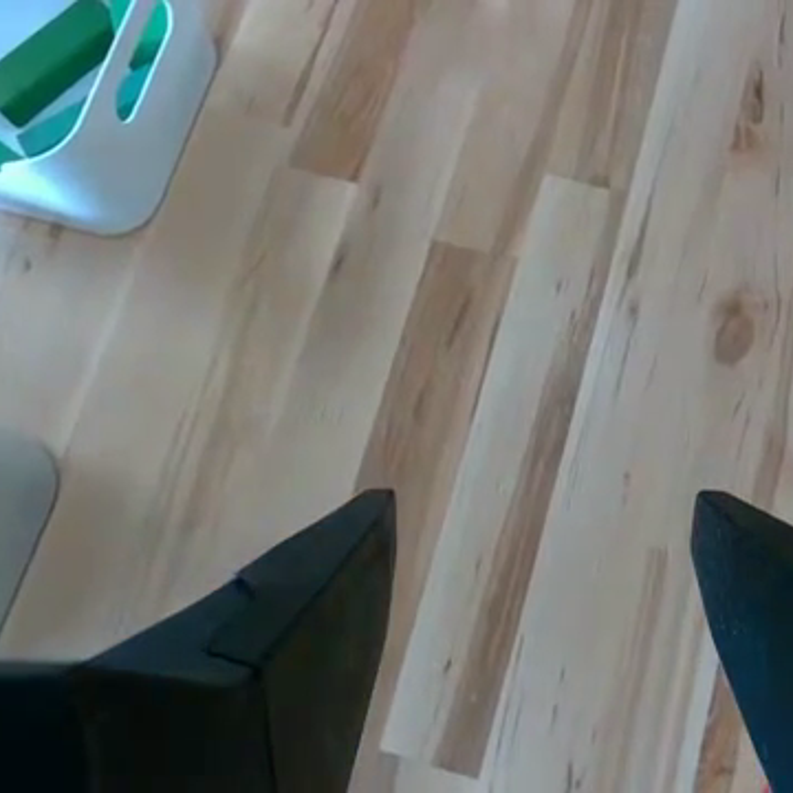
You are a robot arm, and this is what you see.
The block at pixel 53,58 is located 0.380m from the end effector's fingertips.
